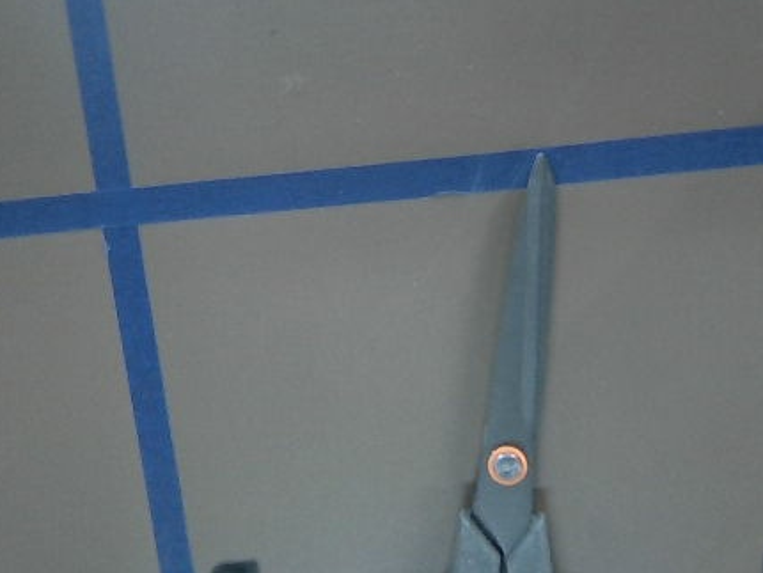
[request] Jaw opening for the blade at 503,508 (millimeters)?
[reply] 12 millimeters.
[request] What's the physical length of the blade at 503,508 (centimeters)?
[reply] 10.3 centimeters.
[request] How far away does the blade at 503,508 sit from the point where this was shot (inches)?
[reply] 8.7 inches.
